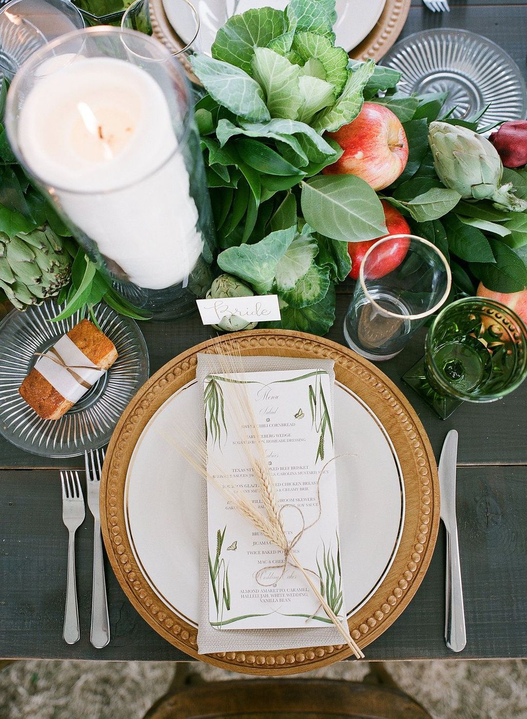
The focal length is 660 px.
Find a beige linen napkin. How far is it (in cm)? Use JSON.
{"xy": [252, 636], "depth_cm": 61.3}
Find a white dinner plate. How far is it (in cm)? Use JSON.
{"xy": [180, 503], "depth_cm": 65.7}
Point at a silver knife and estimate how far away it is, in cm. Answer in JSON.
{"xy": [452, 546], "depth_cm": 67.9}
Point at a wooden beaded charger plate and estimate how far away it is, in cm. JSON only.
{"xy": [365, 500], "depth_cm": 64.9}
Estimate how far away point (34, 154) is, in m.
0.486
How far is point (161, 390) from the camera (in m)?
0.671
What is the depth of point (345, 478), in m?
0.657
